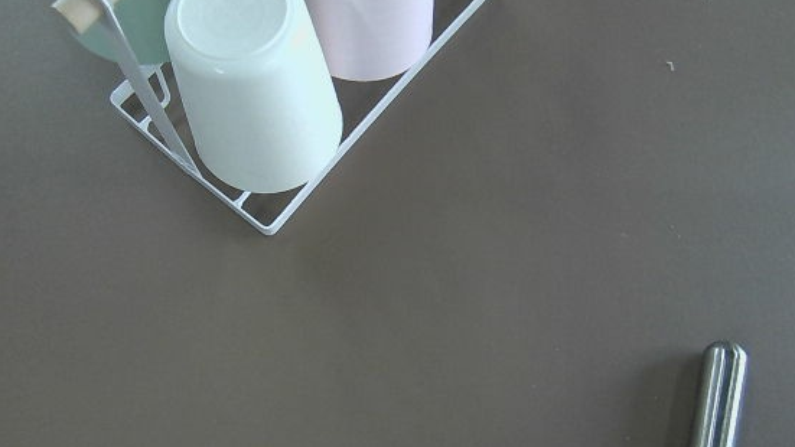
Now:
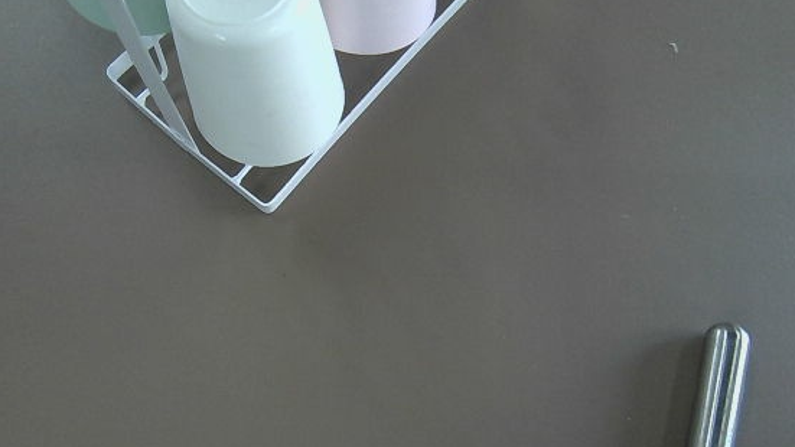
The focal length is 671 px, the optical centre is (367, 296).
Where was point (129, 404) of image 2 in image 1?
[132, 425]
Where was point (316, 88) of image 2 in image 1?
[313, 117]
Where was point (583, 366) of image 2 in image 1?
[582, 385]
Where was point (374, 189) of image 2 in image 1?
[373, 210]
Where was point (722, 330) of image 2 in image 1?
[719, 349]
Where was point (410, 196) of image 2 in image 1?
[409, 217]
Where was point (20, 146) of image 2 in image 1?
[26, 170]
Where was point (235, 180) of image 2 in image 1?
[236, 204]
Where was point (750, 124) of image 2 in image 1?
[747, 142]
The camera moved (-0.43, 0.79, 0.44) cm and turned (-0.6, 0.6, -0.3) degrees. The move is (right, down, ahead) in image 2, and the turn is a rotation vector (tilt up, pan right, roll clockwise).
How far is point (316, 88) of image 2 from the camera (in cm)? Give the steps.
In image 1: (313, 117)
Lens distortion: small
Without the rotation = (313, 117) rotated by (0.6, -0.6, 0.3) degrees = (307, 109)
Disparity in y = 109 - 88 = 21 px
Pixels from centre = 109 - 296 = -187 px
Depth = (focal length · move down - pixels from centre · move ahead) / disparity = (671 · 0.79 - (-187) · 0.44) / 21 = (530.09 - (-82.28)) / 21 = 612.37 / 21 = 29.2 cm
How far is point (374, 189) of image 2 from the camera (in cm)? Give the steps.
In image 1: (373, 210)
Lens distortion: small
Without the rotation = (373, 210) rotated by (0.6, -0.6, 0.3) degrees = (366, 203)
Disparity in y = 203 - 189 = 14 px
Pixels from centre = 203 - 296 = -93 px
Depth = (focal length · move down - pixels from centre · move ahead) / disparity = (671 · 0.79 - (-93) · 0.44) / 14 = (530.09 - (-40.92)) / 14 = 571.01 / 14 = 40.8 cm
